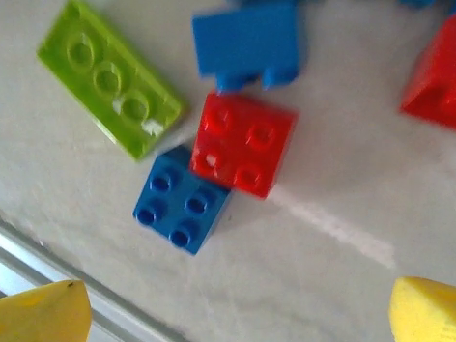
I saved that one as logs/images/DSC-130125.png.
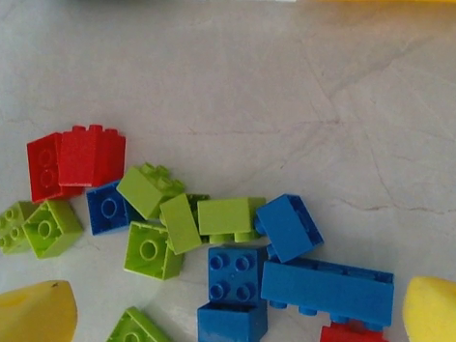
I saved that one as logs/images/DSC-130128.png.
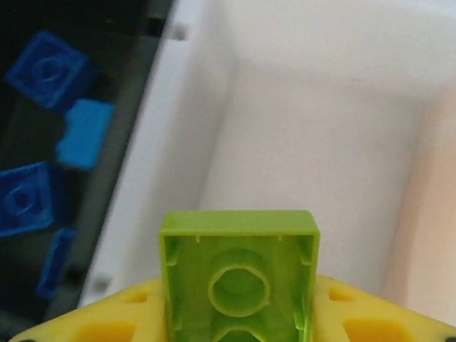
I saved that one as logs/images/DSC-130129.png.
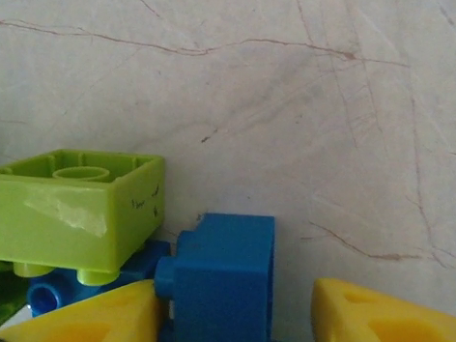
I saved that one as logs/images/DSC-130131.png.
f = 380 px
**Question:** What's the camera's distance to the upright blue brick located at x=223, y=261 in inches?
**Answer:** Approx. 3.0 inches

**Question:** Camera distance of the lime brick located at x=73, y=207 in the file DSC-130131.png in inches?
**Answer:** Approx. 3.1 inches

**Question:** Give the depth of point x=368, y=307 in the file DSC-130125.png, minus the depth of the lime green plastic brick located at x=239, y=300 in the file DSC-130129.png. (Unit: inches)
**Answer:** 3.0 inches

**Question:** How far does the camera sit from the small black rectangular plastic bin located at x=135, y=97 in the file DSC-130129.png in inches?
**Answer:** Approx. 5.1 inches

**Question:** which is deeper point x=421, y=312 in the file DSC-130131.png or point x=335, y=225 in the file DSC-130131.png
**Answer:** Point x=335, y=225 in the file DSC-130131.png

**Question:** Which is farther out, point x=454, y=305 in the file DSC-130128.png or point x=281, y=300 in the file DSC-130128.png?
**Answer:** Point x=281, y=300 in the file DSC-130128.png

